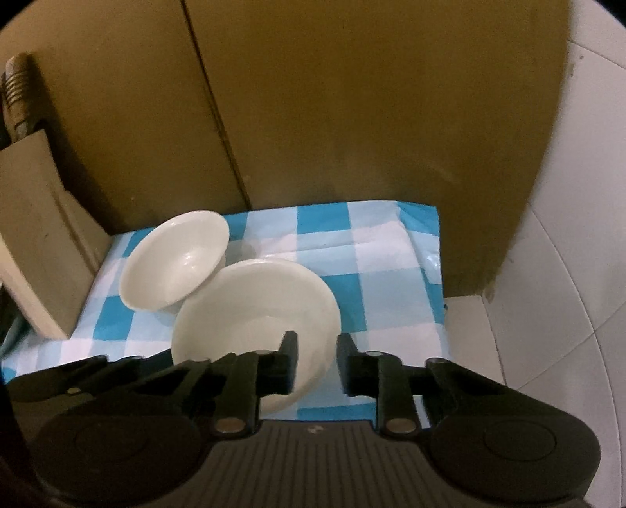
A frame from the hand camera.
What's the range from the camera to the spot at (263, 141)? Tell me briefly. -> Roughly 254 mm from the viewpoint.
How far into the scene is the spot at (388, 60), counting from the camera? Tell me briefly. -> Close to 191 mm.
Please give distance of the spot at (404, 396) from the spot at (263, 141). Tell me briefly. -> approx 253 mm
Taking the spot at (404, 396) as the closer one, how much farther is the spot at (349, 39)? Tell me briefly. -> Around 110 mm, I think.
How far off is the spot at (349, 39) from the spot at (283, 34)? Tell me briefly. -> Somewhere around 53 mm.
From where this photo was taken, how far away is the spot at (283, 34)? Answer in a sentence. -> I'd say 173 mm.
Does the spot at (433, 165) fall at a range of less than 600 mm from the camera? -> yes
